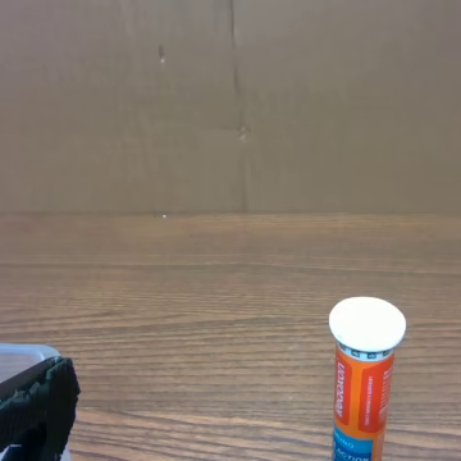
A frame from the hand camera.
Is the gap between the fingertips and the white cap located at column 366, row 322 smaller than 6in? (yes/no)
yes
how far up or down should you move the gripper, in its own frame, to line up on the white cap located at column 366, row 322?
1.9in down
